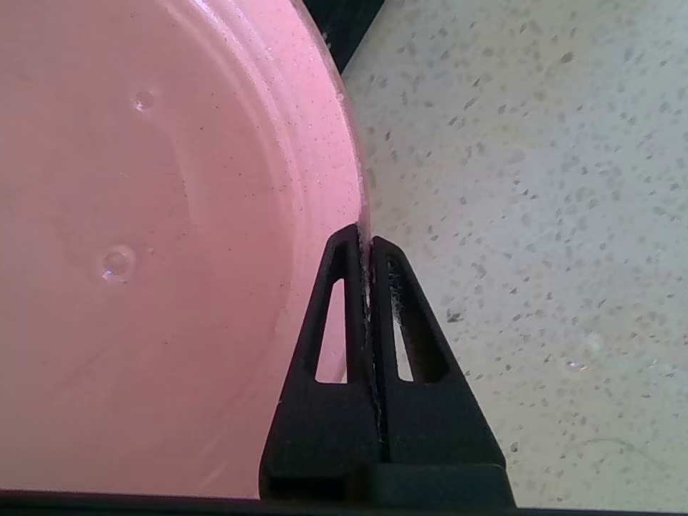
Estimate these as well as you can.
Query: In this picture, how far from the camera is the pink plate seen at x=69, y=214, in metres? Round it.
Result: about 0.14 metres
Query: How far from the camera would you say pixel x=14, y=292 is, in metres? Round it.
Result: about 0.14 metres
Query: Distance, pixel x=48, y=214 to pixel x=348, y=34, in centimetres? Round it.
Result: about 11 centimetres
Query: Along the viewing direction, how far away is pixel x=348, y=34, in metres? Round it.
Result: about 0.14 metres
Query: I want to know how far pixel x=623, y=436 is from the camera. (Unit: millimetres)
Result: about 195 millimetres
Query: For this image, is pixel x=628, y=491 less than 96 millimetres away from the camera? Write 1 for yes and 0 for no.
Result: 0
